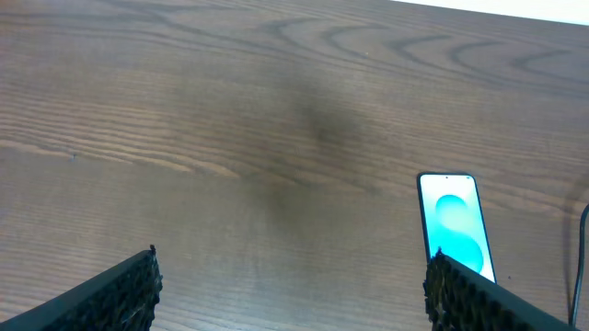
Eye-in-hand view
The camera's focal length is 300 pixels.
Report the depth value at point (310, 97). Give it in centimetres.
43.1 centimeters

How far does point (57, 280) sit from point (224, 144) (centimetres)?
23.9 centimeters

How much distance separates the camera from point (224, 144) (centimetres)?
39.7 centimeters

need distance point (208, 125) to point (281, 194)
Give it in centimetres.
13.9 centimeters

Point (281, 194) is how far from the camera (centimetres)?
37.6 centimeters

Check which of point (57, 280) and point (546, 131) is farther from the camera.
point (546, 131)

